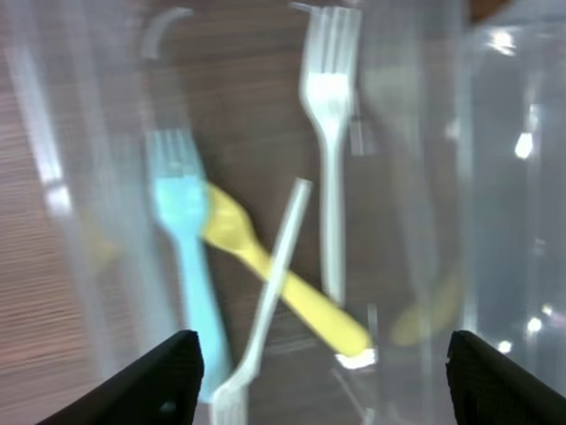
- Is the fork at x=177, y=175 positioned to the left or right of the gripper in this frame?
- To reach the fork at x=177, y=175, the hand has to go left.
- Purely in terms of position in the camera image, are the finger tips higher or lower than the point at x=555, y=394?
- In the camera image, the finger tips appear higher than the point at x=555, y=394.
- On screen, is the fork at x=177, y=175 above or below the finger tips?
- The fork at x=177, y=175 appears above the finger tips in the image.
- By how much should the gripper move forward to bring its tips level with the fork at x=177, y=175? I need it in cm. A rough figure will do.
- Looking down the gripper's axis, the fingertips are behind the fork at x=177, y=175 by 11 cm.
